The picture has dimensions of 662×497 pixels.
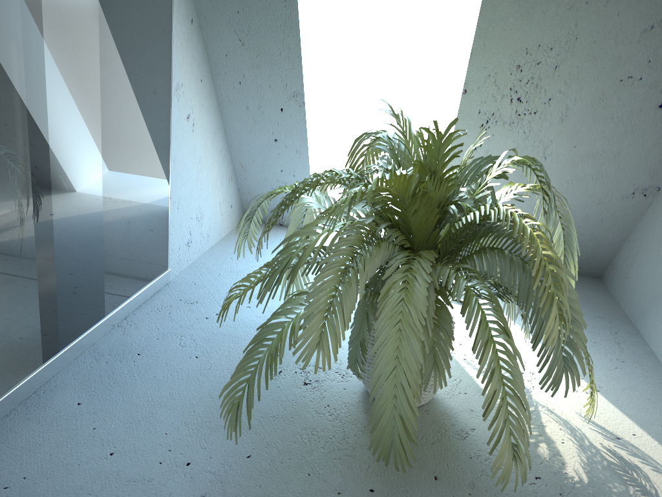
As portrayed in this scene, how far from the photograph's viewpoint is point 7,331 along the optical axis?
58.4 inches

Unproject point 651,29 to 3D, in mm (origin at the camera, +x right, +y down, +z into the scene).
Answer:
(1086, -742, 1943)

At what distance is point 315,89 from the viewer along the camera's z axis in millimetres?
2721

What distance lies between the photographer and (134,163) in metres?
1.98

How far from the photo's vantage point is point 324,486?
1.41 metres

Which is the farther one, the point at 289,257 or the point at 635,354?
the point at 635,354

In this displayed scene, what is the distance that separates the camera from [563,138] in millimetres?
2401

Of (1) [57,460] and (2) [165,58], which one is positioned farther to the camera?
(2) [165,58]

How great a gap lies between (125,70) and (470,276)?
1.25 meters

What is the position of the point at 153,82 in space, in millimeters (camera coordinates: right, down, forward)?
(-627, -586, 2027)

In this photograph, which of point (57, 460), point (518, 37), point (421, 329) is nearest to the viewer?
point (421, 329)

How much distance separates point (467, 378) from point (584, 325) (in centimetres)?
66

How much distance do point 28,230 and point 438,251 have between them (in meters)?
1.11

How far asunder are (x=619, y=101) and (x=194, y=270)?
1.89 meters

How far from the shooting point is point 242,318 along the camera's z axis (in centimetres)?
220

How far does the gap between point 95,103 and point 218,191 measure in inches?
46.7

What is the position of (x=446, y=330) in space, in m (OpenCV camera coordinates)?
(0.30, 0.21, 1.48)

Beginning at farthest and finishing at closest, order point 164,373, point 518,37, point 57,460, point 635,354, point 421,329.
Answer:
point 635,354
point 518,37
point 164,373
point 57,460
point 421,329

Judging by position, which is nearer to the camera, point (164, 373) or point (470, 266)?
point (470, 266)

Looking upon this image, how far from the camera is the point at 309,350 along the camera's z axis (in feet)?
4.32

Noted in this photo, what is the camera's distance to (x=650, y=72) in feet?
6.79

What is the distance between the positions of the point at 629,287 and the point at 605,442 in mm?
1208

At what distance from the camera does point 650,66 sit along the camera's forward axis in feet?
6.74
